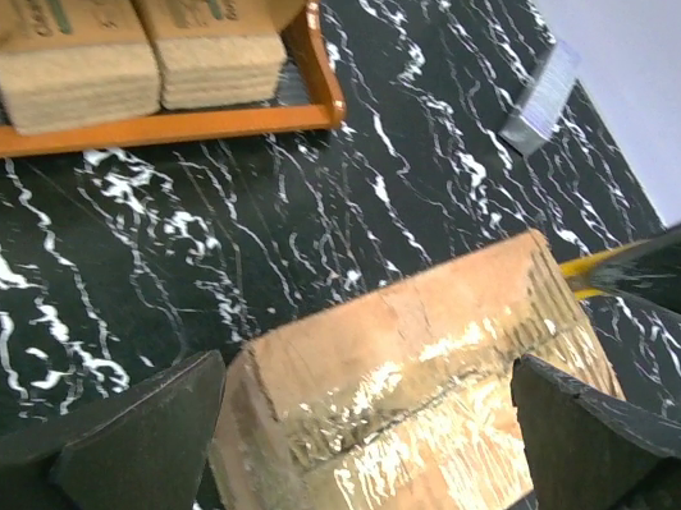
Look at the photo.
(1) What is the separation between the fingertips and the box @ (368, 448)?
A: 0.081m
B: 0.051m
Solution: B
